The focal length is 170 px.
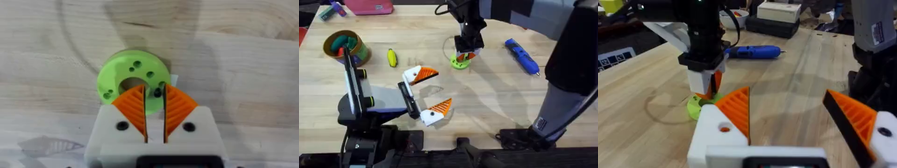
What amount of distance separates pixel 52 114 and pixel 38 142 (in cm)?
7.6

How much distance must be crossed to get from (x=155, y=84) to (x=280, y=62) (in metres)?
0.16

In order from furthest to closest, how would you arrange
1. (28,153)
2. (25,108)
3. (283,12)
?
(28,153) → (25,108) → (283,12)

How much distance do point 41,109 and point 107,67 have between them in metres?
0.13

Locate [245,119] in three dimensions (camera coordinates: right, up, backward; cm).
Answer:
(14.4, -5.9, -26.1)

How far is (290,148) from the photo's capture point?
0.996 feet

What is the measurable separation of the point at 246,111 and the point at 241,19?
0.456ft

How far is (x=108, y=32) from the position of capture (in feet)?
0.61

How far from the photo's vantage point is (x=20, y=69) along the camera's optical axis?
0.21 m

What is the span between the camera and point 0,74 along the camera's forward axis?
0.693ft

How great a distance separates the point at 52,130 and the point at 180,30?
244 millimetres

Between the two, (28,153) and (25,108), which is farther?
(28,153)

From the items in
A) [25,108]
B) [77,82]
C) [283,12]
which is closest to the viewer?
[283,12]

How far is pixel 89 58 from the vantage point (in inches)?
7.96

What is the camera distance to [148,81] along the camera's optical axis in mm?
210

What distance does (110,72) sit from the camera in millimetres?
190

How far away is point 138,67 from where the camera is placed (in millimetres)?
189

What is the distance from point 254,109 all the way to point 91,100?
0.24 meters

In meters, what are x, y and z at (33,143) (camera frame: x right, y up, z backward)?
(-0.196, -0.104, -0.282)

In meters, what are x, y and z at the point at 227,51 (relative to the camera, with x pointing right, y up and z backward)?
(0.089, 0.035, -0.201)

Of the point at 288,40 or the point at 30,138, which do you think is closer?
the point at 288,40

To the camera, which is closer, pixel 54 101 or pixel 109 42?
pixel 109 42

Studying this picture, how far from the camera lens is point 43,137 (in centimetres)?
27.5
